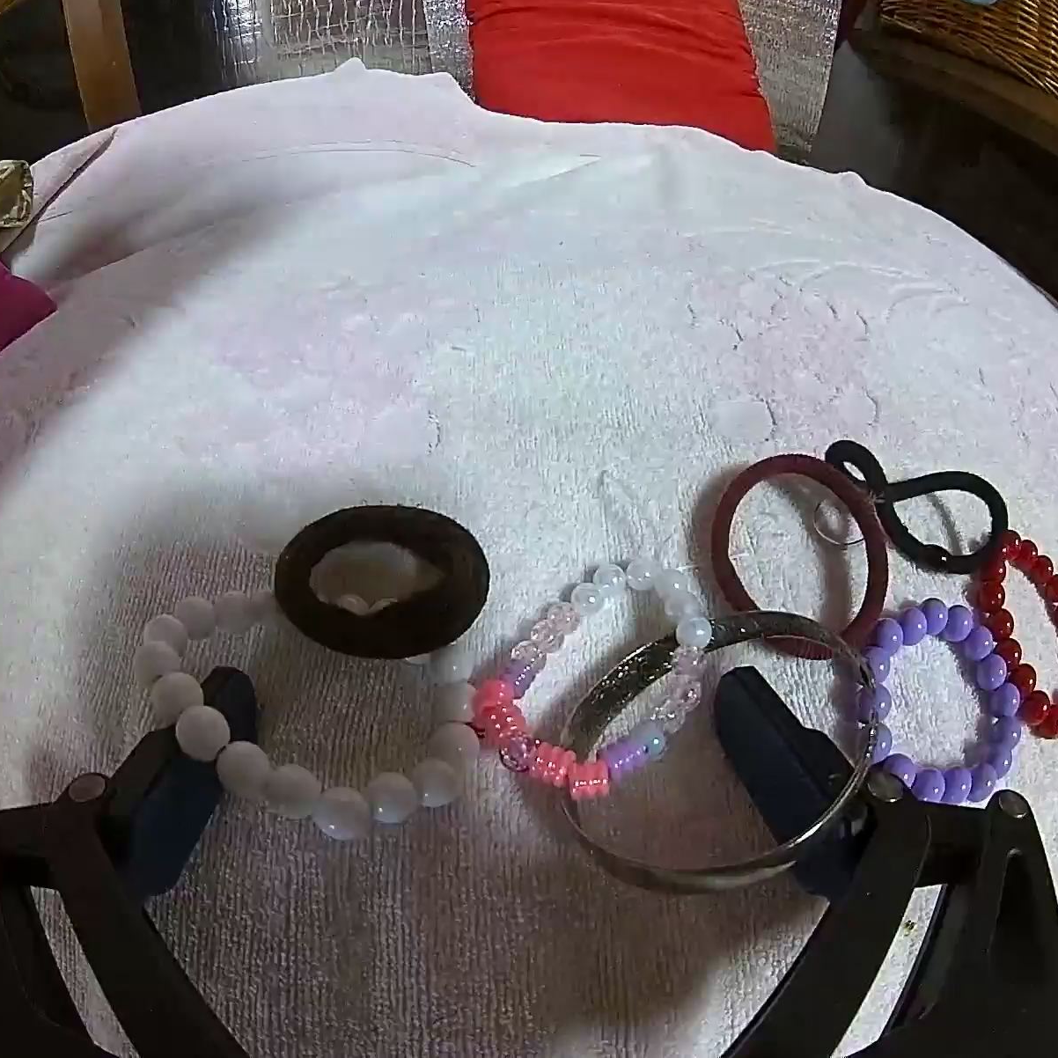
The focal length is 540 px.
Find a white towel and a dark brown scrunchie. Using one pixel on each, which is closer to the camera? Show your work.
White towel: pixel (481, 355), depth ≈ 17.0 cm
Dark brown scrunchie: pixel (305, 591), depth ≈ 11.2 cm
Compare the depths: 11.2 < 17.0
Closer to the camera: dark brown scrunchie
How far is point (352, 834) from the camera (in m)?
0.086
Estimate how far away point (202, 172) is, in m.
0.315
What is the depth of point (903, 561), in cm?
11.6
